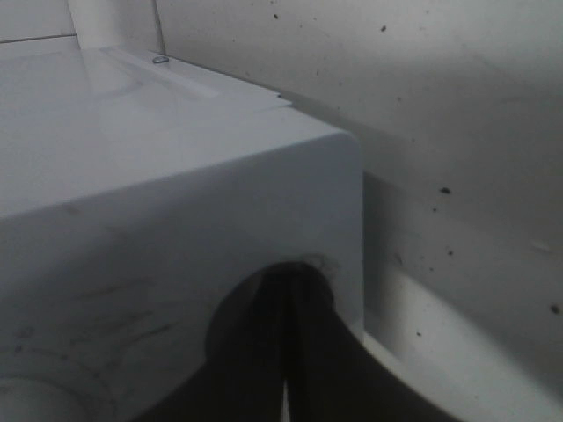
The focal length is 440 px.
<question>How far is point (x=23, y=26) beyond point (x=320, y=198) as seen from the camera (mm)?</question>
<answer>598</answer>
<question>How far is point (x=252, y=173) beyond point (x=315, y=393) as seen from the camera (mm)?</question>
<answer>26</answer>
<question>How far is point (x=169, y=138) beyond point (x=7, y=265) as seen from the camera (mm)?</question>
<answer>30</answer>
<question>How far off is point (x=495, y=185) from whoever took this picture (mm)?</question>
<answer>94</answer>
